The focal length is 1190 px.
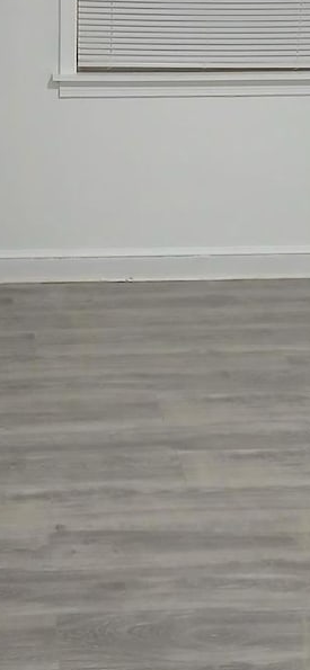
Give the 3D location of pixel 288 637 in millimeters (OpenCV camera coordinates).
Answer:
(303, 691, 2785)

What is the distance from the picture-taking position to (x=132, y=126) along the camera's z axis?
15.5ft

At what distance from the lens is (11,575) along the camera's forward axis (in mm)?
2957

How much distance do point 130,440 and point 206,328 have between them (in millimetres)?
949

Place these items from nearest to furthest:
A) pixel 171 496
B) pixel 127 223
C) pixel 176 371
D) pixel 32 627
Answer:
pixel 32 627 < pixel 171 496 < pixel 176 371 < pixel 127 223

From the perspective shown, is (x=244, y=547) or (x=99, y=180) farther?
(x=99, y=180)

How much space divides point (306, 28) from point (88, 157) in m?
1.01

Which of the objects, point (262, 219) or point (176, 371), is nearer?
point (176, 371)

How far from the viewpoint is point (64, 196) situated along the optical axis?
4802mm

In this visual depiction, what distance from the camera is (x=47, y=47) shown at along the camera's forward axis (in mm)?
4599

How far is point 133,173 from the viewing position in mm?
4809

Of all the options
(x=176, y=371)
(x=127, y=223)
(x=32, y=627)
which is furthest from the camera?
(x=127, y=223)

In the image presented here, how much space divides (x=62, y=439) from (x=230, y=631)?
1.00 metres

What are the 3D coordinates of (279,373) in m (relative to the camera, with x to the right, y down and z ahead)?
(0.42, 0.13, 4.12)

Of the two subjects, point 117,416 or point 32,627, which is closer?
point 32,627

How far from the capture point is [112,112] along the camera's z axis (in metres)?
4.70

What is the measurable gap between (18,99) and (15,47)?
0.20 meters

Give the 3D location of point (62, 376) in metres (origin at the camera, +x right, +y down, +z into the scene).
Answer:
(-0.31, 0.14, 4.04)

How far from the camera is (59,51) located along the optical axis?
4.60 metres

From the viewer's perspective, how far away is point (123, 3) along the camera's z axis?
4583 mm

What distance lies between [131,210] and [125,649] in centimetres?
246

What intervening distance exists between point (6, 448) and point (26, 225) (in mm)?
1498

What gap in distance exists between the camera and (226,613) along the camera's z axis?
286 cm
